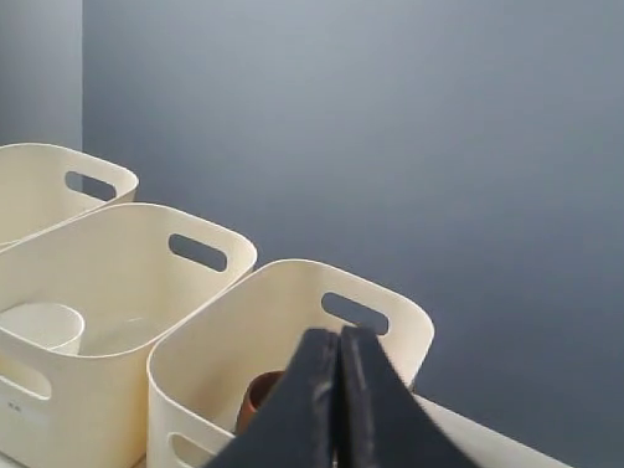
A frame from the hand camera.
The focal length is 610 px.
The real-world distance between point (170,178) and point (115,288) is approximately 47.8 centimeters.
From where the picture was taken, point (156,164) is about 113.8 centimeters away.
Of point (450,93) and point (46,318), nearest the camera position is point (46,318).
Looking through the camera, point (170,178) is about 113.4 centimeters away.
